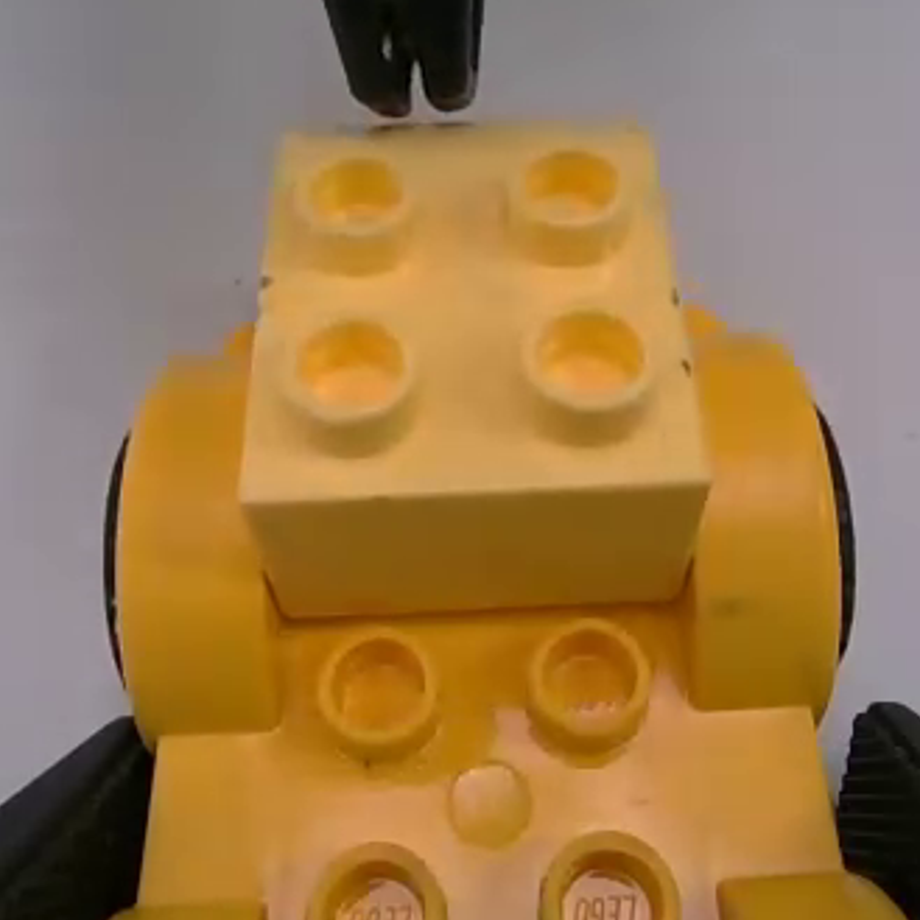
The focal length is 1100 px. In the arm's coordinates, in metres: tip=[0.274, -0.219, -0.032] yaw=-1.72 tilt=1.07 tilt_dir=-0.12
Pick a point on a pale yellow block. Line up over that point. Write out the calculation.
Pale yellow block: pixel (476, 339)
Where the gripper would land: (510, 773)
Gap right in the image ≈ 0.000 m
Gap up in the image ≈ 0.021 m
Image right, in the arm's axes = (cos(yaw), sin(yaw)) = (cos(-1.72), sin(-1.72)) = (-0.149, -0.989)
Image up, in the arm's axes = (-sin(yaw), cos(yaw)) = (0.989, -0.149)
Move = gap right · image right + gap up · image up = 0.000 · (-0.149, -0.989) + 0.021 · (0.989, -0.149) = (0.021, -0.003) m
Goal = tip + move = (0.274, -0.219) + (0.021, -0.003) = (0.295, -0.222) m
Length of the move = √(0.021² + (-0.003)²) = 0.021 m
Lined up already (within 0.02 m)? 0.021 ≥ 0.02, so no
